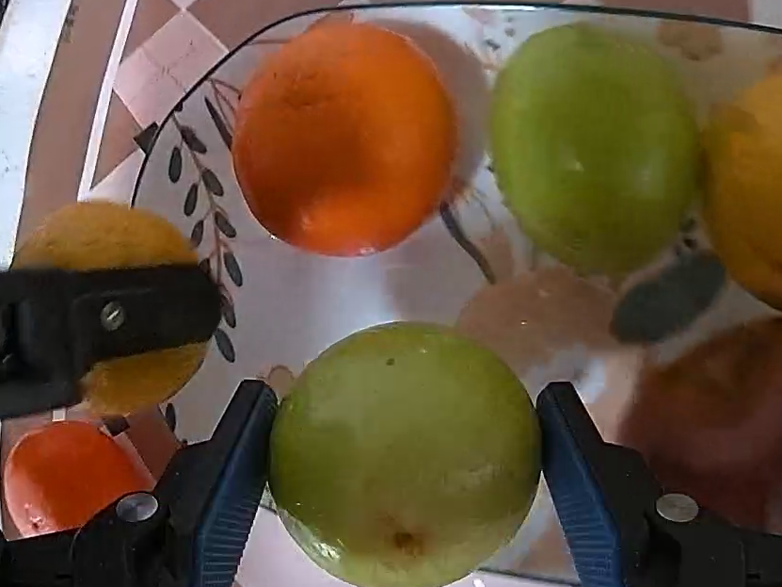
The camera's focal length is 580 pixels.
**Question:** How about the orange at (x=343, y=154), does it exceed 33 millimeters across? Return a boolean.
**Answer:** True

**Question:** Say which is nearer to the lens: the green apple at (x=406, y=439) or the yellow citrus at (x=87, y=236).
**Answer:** The green apple.

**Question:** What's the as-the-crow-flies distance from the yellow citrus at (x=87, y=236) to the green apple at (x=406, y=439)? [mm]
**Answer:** 93 millimeters.

